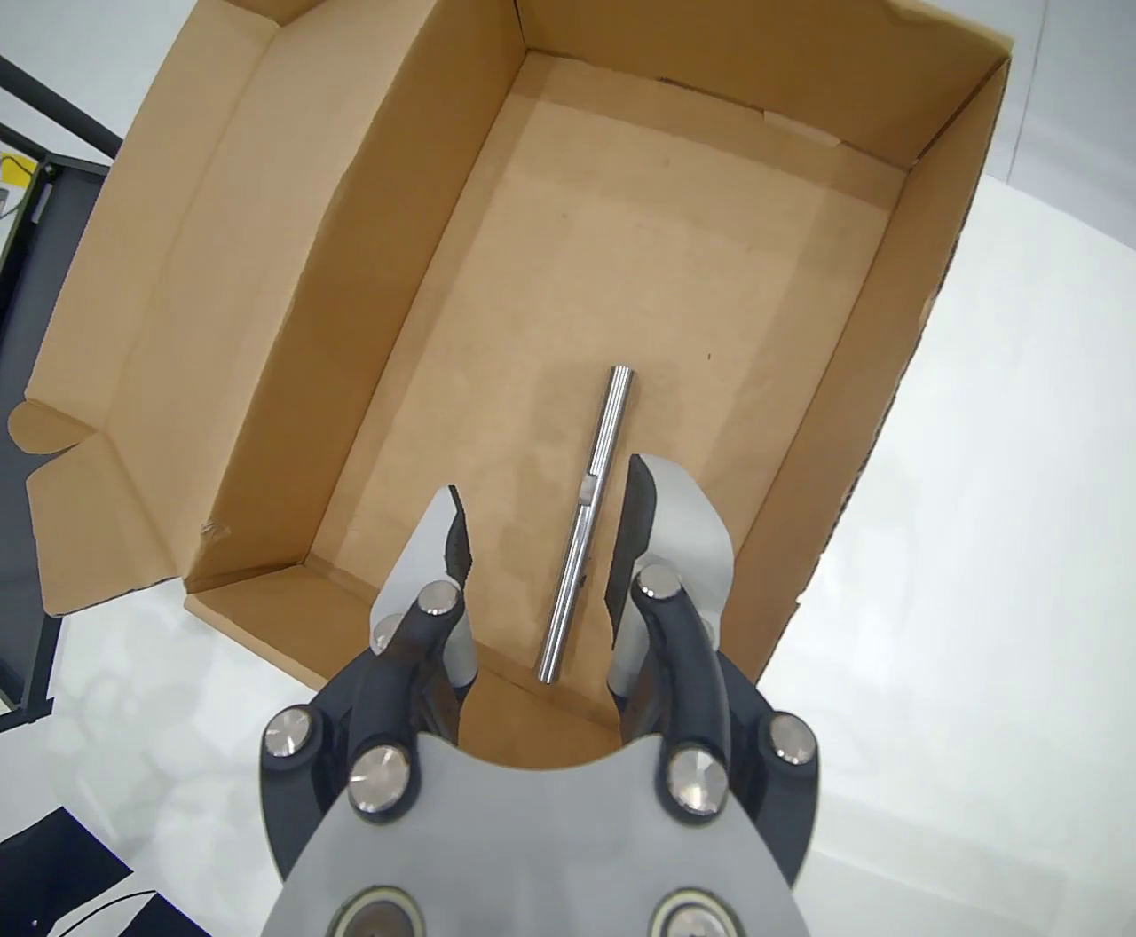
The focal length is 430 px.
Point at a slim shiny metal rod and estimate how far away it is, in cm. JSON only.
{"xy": [588, 513], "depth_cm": 19.7}
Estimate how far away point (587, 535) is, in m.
0.197
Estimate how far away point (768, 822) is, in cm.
6.0
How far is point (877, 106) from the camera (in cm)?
16.8
